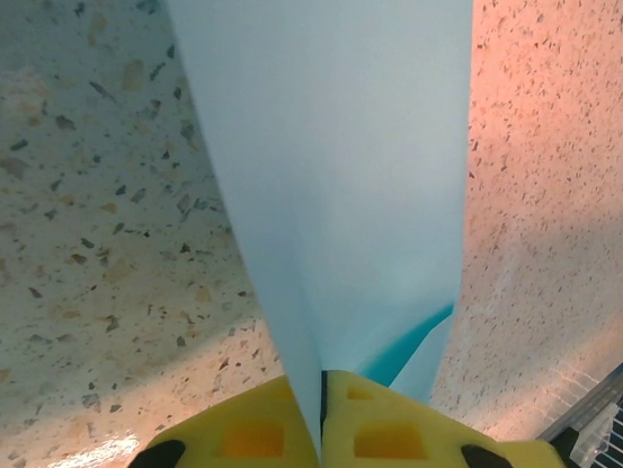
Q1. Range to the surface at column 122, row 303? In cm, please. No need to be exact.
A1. 9 cm

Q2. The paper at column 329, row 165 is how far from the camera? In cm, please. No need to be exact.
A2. 11 cm

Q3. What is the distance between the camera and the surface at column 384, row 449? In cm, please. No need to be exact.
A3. 7 cm

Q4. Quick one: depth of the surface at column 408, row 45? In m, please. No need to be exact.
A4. 0.11 m

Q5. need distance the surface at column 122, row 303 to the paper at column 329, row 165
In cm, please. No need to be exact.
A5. 6 cm

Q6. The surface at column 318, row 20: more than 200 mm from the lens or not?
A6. No

